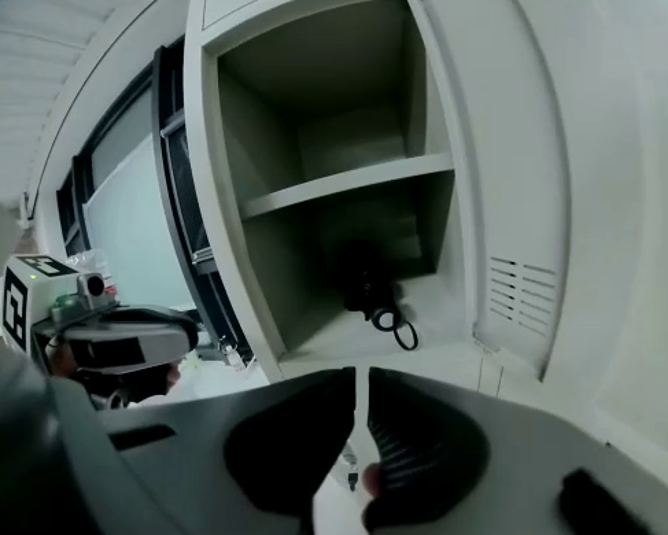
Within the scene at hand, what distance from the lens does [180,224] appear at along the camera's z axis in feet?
3.546

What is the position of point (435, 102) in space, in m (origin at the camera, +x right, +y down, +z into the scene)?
(0.126, -0.216, 0.206)

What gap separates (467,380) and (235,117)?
0.510m

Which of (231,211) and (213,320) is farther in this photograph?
(213,320)

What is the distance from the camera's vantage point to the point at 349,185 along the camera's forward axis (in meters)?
0.232

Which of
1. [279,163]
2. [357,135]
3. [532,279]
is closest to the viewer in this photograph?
[532,279]

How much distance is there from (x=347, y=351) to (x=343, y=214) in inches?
16.98

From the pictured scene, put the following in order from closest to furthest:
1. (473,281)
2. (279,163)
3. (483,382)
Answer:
(473,281) < (483,382) < (279,163)

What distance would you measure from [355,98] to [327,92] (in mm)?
85

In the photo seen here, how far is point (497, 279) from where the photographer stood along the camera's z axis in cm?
16.2

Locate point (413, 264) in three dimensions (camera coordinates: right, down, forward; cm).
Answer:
(21.4, -0.9, 53.2)

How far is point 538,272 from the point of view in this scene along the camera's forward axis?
114 millimetres

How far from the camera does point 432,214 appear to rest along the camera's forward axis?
1.179ft

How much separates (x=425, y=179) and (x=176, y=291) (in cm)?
160.9

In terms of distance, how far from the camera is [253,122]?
1.080 ft

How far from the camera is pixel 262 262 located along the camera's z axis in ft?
1.020

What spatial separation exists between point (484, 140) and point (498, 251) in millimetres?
100

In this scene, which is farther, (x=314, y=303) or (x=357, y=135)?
(x=357, y=135)

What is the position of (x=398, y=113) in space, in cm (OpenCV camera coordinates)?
(16.5, -42.1, 46.8)

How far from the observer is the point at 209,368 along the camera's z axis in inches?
52.07

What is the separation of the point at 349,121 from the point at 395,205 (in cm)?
27.9

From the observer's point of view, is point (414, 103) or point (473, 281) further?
point (414, 103)

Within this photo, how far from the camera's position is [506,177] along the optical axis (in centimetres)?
12.3
